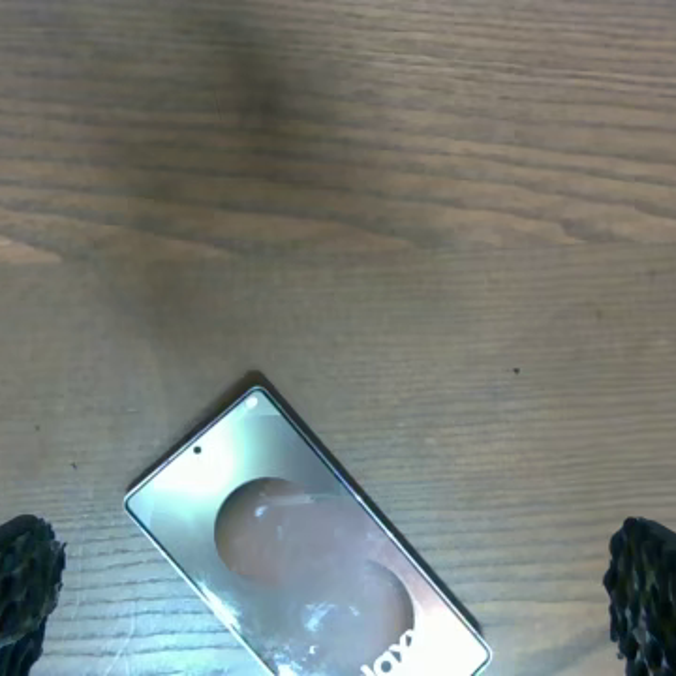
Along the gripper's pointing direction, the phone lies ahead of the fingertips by 4.9 inches.
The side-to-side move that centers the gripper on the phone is 0.9 inches left.
